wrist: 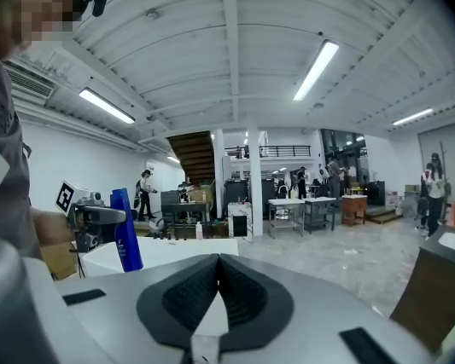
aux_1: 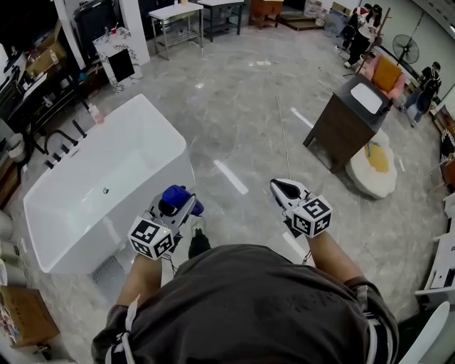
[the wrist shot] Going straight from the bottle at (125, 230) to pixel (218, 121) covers 3.24m.
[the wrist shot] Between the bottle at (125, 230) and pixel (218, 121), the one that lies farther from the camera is pixel (218, 121).
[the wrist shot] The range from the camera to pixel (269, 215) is 3.00m.
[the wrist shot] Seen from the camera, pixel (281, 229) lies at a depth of 3.16m.
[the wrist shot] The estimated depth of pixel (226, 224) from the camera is 2.94m.
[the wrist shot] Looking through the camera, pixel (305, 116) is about 2.92m away.
